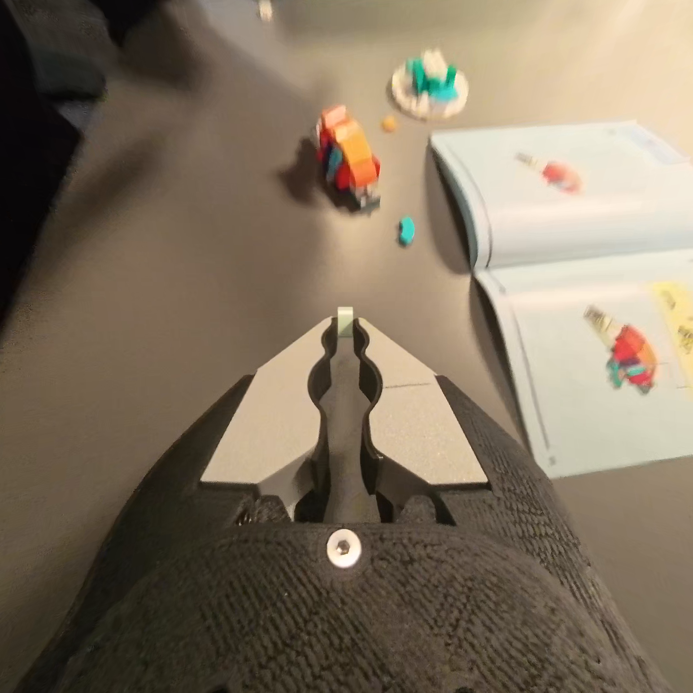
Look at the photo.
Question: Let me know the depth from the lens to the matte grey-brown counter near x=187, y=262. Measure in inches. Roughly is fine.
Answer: 7 in

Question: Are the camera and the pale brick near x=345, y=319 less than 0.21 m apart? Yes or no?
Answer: Yes

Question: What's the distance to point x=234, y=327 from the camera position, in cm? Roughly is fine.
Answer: 17 cm

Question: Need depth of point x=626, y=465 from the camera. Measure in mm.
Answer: 152 mm

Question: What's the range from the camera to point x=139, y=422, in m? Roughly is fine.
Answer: 0.15 m

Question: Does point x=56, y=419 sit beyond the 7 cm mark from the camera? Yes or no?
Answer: Yes

